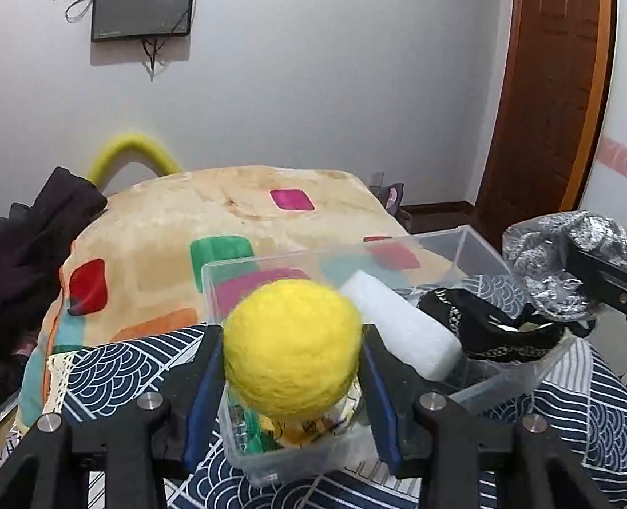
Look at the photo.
Does this frame include the yellow felt ball? True or false?
Answer: True
Tell me which of the spot at (47,269) and the white foam block is more distant from the lens.
Answer: The spot at (47,269)
is there a quilt here
True or false?
Answer: True
Tell me how far into the scene the spot at (471,222) sits, measured from the camera. (in millimeters)
Answer: 2238 millimetres
Which one is more in the foreground, the black patterned cloth near (488,327) or the spot at (179,147)?
Answer: The black patterned cloth near (488,327)
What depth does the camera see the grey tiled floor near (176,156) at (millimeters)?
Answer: I can't answer that: there isn't a grey tiled floor in the photo.
